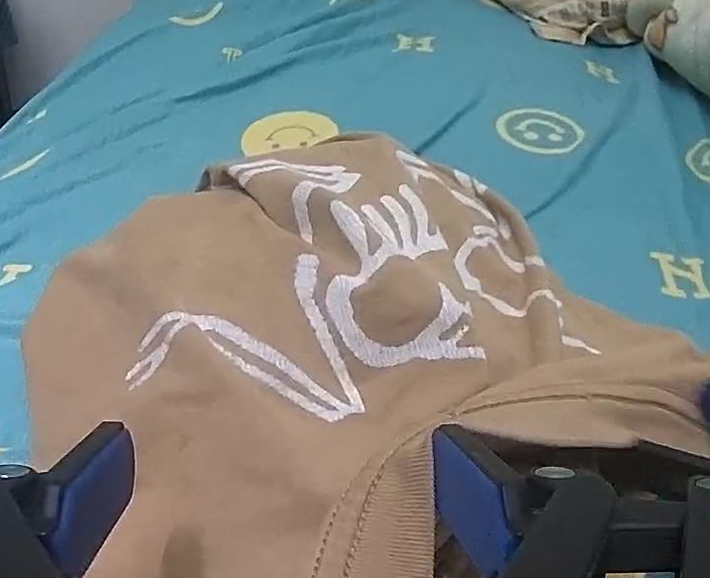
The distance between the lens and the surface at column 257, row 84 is 23.2 in.
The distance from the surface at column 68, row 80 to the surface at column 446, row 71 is 13.4 in.
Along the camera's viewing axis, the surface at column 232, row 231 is 9.5 in out.
